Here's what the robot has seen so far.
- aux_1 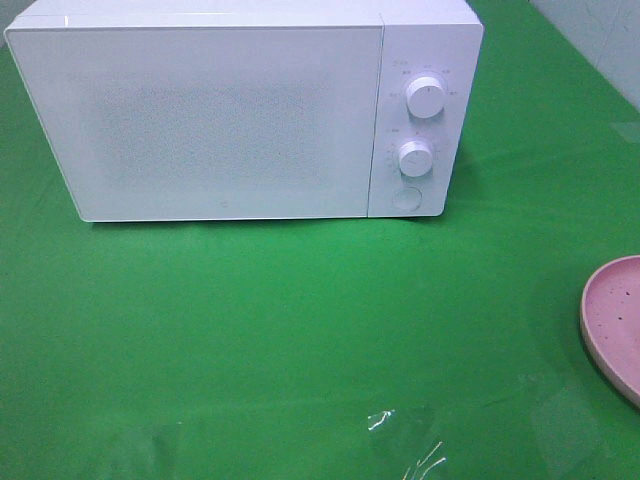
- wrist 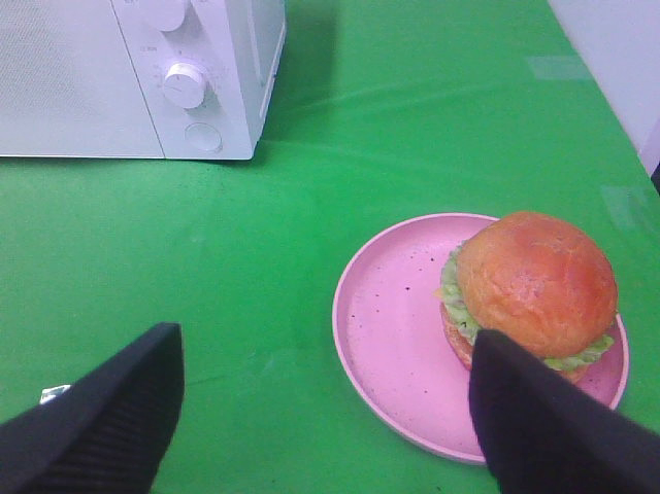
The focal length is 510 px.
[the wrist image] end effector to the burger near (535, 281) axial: 16.5 cm
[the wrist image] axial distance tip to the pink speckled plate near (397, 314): 26.0 cm
